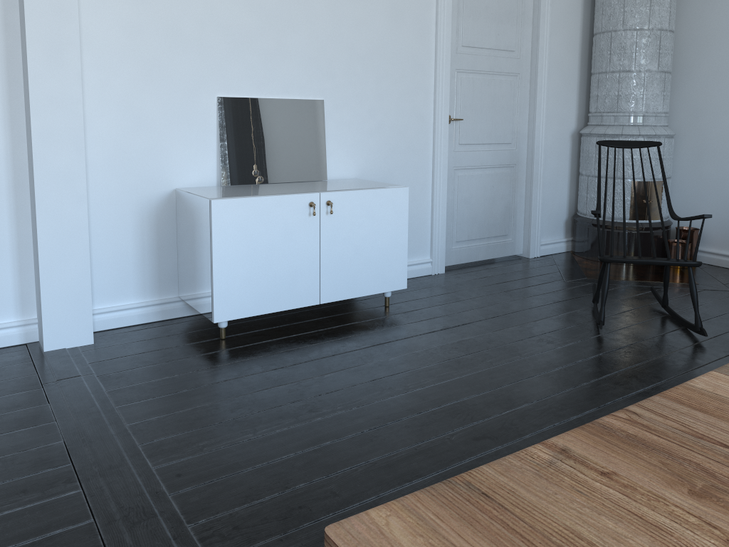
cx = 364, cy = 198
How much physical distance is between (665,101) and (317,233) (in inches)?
126

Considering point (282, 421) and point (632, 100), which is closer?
point (282, 421)

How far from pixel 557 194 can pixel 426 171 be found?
4.76ft

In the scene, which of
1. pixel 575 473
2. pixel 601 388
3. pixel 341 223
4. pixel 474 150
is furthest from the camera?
pixel 474 150

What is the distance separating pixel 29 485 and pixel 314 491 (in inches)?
34.5

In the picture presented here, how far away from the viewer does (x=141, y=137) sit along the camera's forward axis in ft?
10.9

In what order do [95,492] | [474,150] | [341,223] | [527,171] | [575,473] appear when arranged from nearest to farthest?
[575,473] → [95,492] → [341,223] → [474,150] → [527,171]

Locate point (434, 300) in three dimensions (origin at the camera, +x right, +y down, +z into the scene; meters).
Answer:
(0.44, 0.64, 3.91)

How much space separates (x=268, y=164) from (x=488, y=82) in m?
1.97

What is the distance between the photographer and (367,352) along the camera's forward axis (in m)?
3.04

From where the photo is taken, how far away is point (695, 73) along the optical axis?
5.00m

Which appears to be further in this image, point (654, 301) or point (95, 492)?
point (654, 301)

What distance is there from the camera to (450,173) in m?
4.66

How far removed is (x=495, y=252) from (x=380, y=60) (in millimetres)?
1867

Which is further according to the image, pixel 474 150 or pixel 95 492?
pixel 474 150

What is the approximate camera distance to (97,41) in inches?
124

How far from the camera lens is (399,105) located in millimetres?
4262

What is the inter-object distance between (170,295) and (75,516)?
180 cm

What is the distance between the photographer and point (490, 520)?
647 mm

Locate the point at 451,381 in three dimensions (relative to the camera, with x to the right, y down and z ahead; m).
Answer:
(0.38, 0.79, 2.71)

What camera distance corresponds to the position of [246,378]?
8.94 feet

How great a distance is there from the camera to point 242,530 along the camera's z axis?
1722mm

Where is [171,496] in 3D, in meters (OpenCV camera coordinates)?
(-0.58, 0.89, 1.87)
